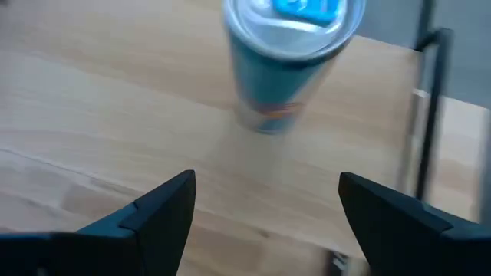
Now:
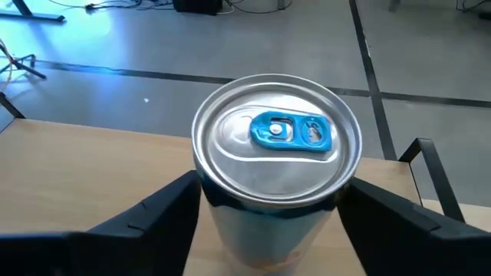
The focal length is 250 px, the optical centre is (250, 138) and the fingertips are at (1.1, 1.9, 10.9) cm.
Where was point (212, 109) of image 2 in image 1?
out of view
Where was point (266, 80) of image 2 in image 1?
out of view
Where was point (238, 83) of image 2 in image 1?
out of view
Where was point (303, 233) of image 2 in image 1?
[302, 85]
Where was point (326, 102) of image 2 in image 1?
out of view
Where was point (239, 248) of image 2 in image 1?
[250, 93]
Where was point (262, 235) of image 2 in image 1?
[269, 84]
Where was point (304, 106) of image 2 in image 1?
out of view
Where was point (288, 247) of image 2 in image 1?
[288, 95]
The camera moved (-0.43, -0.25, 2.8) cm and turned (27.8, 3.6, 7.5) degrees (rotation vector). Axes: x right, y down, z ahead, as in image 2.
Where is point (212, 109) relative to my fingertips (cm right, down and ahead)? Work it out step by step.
Match in image 1: out of view, so can't triangulate
Estimated depth ~ 9.2 cm
Right of the camera = (x - centre x) * depth / focal length = (212 - 250) * 9.2 / 250 = -1.4 cm
Down from the camera = (y - centre y) * depth / focal length = (109 - 138) * 9.2 / 250 = -1.1 cm
Offset = (right, down, depth) - fingertips = (-1.4, -1.1, 9.2) - (1.1, 1.9, 10.9) = (-2.5, -3.0, -1.7) cm
Between the fingers? no
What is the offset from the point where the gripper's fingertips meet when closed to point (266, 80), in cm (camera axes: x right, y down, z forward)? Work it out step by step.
Match in image 1: out of view, so can't triangulate
Estimated depth ~ 10.2 cm
Right of the camera = (x - centre x) * depth / focal length = (266 - 250) * 10.2 / 250 = 0.7 cm
Down from the camera = (y - centre y) * depth / focal length = (80 - 138) * 10.2 / 250 = -2.4 cm
Offset = (right, down, depth) - fingertips = (0.7, -2.4, 10.2) - (1.1, 1.9, 10.9) = (-0.4, -4.3, -0.7) cm
Between the fingers? no
